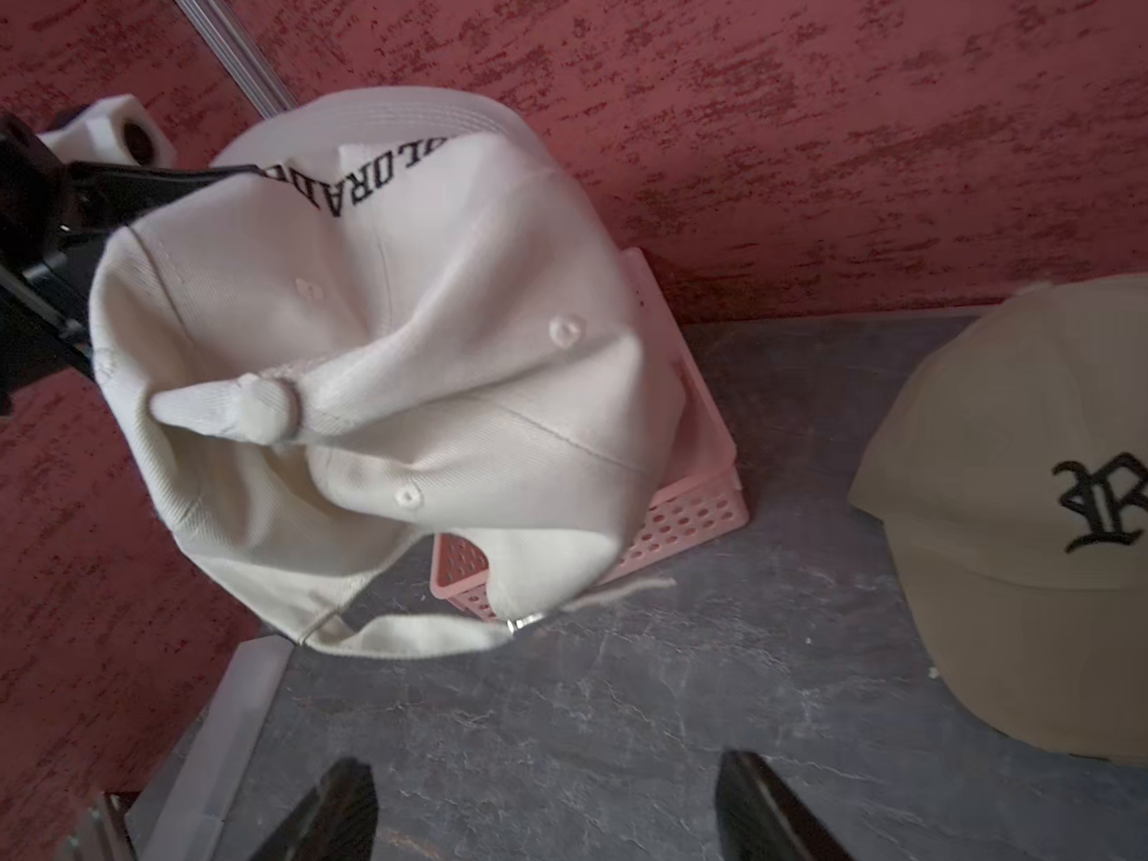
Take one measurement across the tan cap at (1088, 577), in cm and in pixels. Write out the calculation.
Physical span: about 21.5 cm
Edge pixels: (1088, 282), (1088, 754)
Span in the image = 754 - 282 = 472 px
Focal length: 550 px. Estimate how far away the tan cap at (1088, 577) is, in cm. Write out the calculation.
Distance = focal length * physical span / span in the image = 550 * 21.5 / 472 = 25.1 cm
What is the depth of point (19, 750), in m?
0.591
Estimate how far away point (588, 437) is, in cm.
17.2
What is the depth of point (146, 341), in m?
0.160
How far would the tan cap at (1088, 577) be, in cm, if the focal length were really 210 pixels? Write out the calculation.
Distance = focal length * physical span / span in the image = 210 * 21.5 / 472 = 9.6 cm
